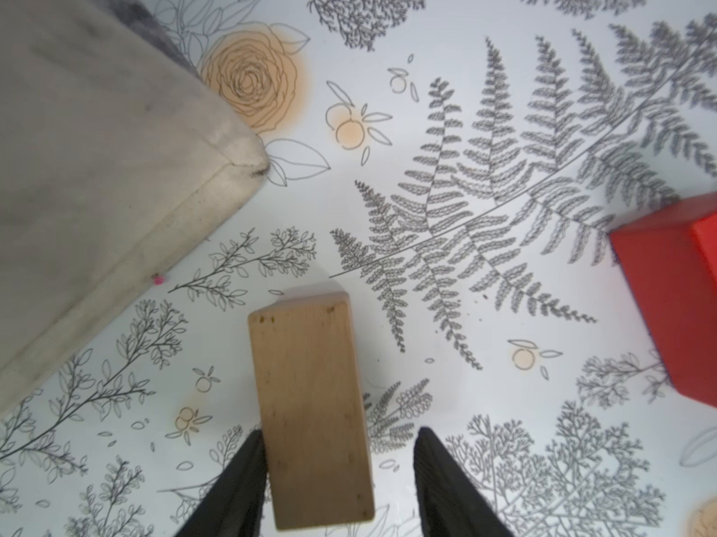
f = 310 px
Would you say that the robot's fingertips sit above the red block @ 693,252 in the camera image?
no
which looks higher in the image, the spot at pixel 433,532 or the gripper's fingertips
the gripper's fingertips
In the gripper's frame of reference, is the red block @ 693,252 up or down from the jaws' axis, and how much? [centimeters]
5.4 up
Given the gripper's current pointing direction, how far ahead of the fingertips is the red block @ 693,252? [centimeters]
1.5
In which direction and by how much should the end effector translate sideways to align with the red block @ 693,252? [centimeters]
9.9 to the right
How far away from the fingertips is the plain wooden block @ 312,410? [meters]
0.019
